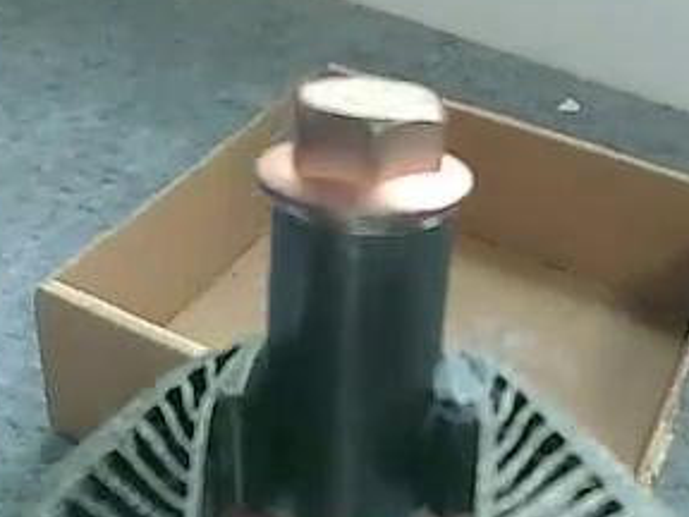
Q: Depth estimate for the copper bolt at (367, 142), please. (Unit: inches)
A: 3.9
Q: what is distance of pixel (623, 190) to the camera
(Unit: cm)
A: 35.2
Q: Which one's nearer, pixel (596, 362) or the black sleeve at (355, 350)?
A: black sleeve at (355, 350)
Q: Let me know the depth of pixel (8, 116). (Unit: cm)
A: 45.0
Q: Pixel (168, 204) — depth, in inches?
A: 12.8
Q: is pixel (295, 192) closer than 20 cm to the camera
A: yes
